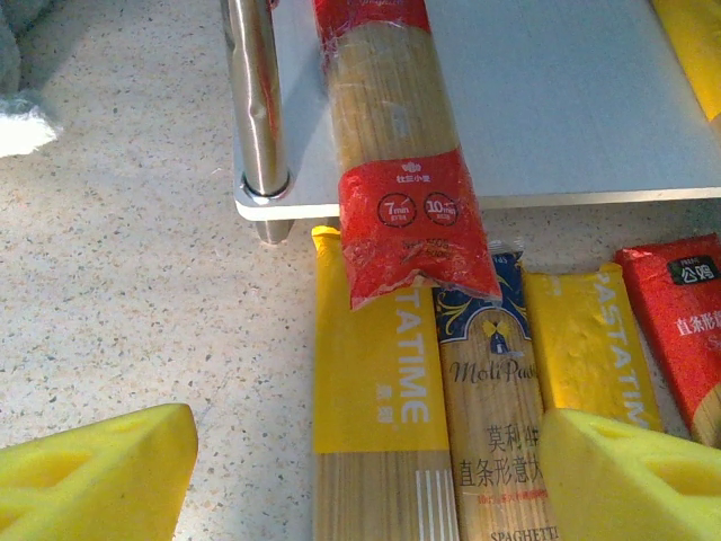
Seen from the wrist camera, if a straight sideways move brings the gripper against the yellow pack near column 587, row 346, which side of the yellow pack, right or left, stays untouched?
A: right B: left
A

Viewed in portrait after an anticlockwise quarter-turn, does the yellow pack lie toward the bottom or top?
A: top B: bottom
A

